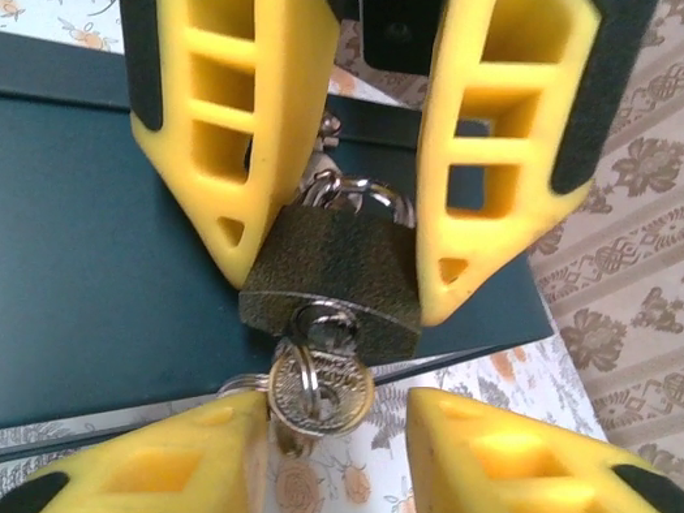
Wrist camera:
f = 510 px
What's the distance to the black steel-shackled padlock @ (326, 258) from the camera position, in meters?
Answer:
0.088 m or so.
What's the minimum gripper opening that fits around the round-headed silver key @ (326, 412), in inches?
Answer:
0.7 in or so.
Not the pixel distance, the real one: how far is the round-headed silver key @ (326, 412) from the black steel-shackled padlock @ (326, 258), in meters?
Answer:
About 0.026 m.
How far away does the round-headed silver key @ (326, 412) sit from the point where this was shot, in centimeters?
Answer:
That's 8.7 cm.
